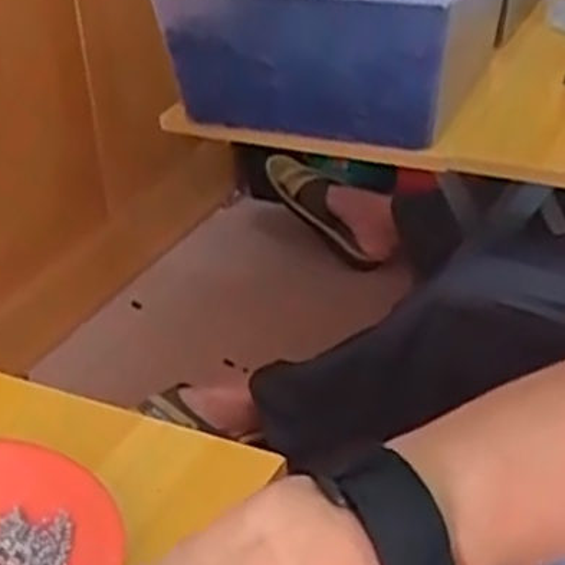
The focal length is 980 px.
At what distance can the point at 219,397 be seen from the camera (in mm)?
1293

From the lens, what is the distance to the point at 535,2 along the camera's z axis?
114.8 centimetres

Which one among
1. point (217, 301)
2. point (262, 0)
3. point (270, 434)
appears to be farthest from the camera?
point (217, 301)

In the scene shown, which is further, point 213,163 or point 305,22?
point 213,163

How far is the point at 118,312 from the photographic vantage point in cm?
164.7

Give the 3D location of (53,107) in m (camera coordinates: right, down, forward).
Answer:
(-0.343, -0.262, 1.496)

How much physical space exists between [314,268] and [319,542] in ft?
4.818

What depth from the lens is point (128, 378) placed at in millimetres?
1623

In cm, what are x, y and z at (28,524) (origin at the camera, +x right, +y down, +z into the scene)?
(-13.2, 12.5, 50.1)

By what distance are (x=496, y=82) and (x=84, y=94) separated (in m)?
0.720

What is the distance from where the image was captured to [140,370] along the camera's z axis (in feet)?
5.346

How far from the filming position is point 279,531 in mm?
274

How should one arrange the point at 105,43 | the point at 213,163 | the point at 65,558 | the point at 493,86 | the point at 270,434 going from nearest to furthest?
the point at 65,558, the point at 493,86, the point at 270,434, the point at 105,43, the point at 213,163

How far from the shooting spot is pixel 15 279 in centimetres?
169.8

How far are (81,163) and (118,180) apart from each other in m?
0.092

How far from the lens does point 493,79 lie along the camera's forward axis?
40.29 inches

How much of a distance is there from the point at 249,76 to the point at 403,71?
0.140 metres

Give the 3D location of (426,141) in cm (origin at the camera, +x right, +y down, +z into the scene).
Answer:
(13.2, -12.9, 90.4)

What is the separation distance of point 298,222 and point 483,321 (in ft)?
2.777

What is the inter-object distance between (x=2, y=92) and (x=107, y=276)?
0.476m

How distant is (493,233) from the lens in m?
1.178

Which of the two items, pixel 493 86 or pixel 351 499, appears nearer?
pixel 351 499

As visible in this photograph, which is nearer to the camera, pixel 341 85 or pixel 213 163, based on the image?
pixel 341 85
